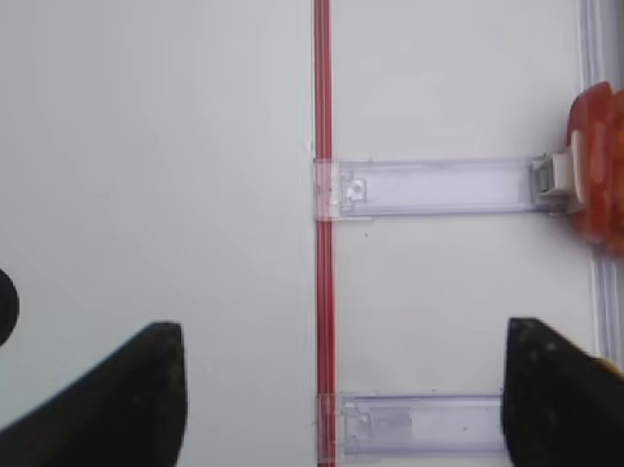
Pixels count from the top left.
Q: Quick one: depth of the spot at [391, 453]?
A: about 37.9 centimeters
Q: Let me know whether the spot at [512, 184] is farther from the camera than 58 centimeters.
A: no
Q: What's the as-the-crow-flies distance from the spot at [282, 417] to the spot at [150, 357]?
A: about 29.7 centimeters
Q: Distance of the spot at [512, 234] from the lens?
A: about 38.0 centimeters
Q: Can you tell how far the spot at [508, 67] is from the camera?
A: about 38.6 centimeters
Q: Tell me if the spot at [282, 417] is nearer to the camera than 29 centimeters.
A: no
